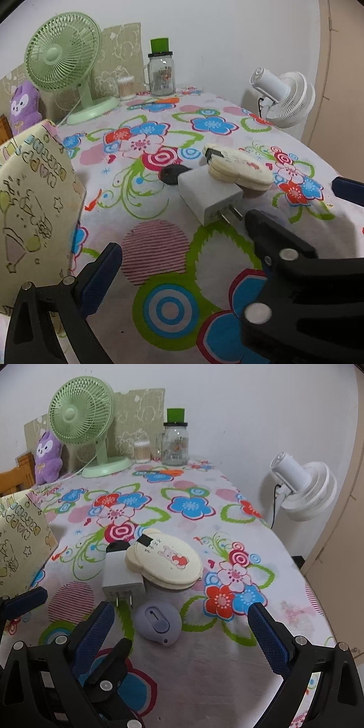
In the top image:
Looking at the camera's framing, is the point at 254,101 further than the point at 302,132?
No

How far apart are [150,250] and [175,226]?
0.030 meters

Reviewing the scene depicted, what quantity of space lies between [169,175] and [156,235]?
0.071 m

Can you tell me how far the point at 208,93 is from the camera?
18.55 inches

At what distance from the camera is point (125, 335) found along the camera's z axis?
76mm

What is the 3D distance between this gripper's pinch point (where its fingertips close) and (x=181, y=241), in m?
0.008

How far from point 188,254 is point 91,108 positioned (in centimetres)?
46.8

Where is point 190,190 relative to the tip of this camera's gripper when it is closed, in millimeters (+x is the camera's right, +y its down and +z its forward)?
(1, -38, 14)

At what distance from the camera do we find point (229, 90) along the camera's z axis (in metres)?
0.681

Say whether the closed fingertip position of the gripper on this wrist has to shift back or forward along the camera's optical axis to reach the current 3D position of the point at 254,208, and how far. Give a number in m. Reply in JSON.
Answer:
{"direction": "forward", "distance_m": 0.023}

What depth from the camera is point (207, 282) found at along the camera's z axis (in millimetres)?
104

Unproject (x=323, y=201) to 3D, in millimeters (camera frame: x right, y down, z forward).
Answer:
(160, 19, 146)

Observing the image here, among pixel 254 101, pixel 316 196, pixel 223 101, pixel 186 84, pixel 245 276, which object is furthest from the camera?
pixel 254 101

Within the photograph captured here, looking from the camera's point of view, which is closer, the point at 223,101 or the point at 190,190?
the point at 190,190

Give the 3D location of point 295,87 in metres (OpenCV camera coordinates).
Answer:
(0.447, -0.396, 0.503)

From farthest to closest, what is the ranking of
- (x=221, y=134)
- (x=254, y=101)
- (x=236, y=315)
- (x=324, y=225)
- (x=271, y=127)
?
1. (x=254, y=101)
2. (x=271, y=127)
3. (x=221, y=134)
4. (x=324, y=225)
5. (x=236, y=315)

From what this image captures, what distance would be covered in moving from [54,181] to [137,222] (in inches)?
3.31

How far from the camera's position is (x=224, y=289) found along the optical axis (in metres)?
0.099

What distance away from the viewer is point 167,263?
11.7 cm

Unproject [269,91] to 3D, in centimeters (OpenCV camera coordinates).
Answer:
(34.0, -37.1, 55.1)

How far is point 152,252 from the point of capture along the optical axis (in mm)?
125

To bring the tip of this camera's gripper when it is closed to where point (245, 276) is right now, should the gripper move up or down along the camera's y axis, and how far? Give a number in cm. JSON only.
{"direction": "down", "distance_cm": 2.3}

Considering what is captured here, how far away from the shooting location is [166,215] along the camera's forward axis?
152mm

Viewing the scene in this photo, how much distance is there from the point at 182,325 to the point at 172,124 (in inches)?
11.40

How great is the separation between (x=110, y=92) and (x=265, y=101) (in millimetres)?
598

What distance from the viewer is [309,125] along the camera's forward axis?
0.918m

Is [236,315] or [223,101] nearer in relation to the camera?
[236,315]
